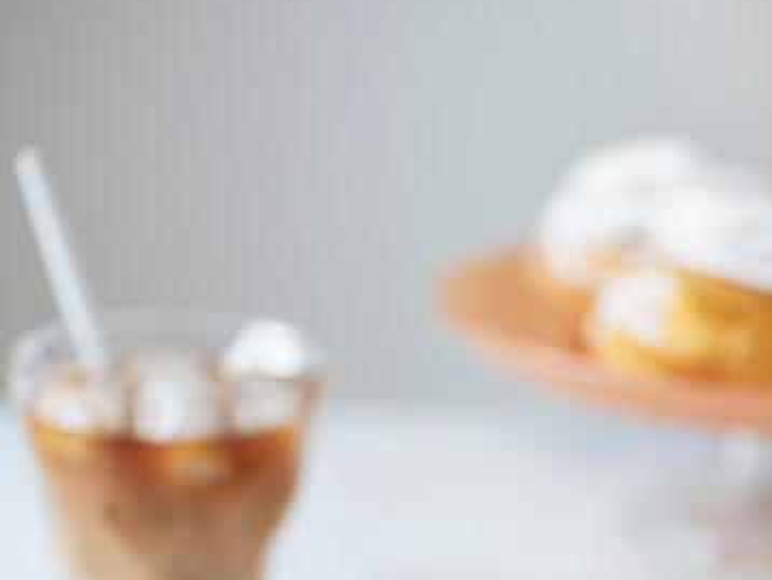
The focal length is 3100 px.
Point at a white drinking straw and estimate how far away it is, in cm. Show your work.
Position in the image: (59, 259)
Endpoints: (22, 147), (95, 365)
Size in pixels = √((95 − 22)² + (365 − 147)²) = 230 px
Physical size ≈ 7.0 cm
Distance = focal length × physical size / size in pixels = 3100 × 7.0 / 230 = 94.3 cm
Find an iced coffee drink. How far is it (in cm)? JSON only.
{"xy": [169, 486], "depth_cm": 92.2}
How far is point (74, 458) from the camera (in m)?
0.921
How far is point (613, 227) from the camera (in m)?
1.180
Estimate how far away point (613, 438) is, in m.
1.236
